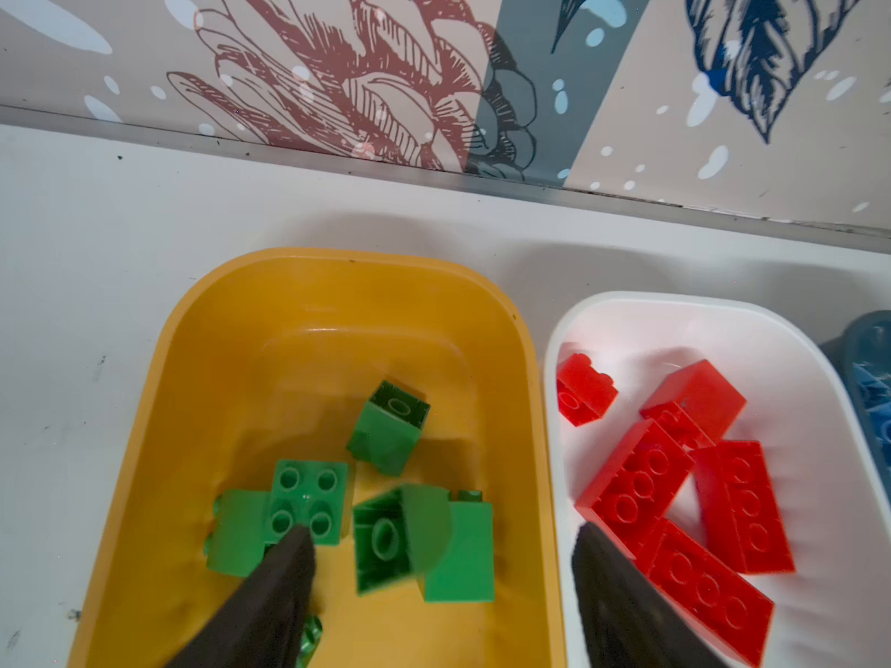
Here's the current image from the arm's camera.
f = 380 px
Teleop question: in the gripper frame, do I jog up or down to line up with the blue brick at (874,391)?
Down.
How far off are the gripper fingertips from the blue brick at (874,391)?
33 cm.
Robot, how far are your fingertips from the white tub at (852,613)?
23 cm.
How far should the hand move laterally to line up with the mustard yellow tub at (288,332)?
Left: 9 cm.
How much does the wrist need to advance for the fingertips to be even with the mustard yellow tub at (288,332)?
14 cm.
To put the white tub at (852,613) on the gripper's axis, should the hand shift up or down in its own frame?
Down.
